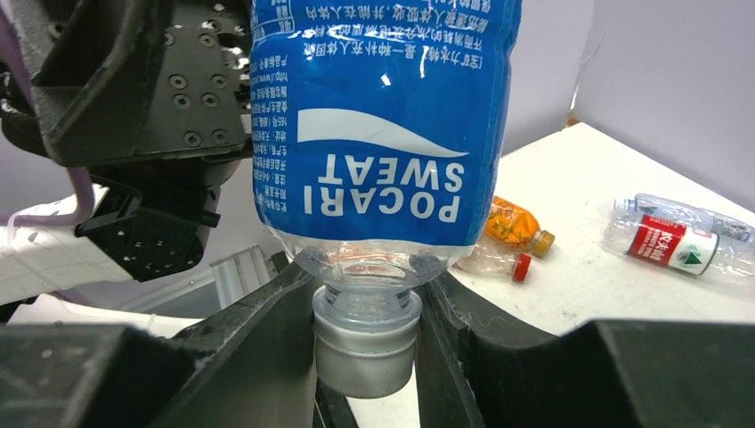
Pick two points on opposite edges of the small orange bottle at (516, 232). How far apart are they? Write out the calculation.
Real span ~ 6.5 cm
Opposite edges: (509, 248), (527, 211)
Apparent span = sqrt((527 - 509)**2 + (248 - 211)**2) = 41 px
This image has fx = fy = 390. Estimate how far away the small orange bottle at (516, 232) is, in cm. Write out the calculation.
Distance = focal length * real span / apparent span = 390 * 6.5 / 41 = 61.8 cm
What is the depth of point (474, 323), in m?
0.08
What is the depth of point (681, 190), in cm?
67.2
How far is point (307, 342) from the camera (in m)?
0.11
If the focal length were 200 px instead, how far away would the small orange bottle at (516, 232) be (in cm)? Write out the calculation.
Distance = focal length * real span / apparent span = 200 * 6.5 / 41 = 31.7 cm
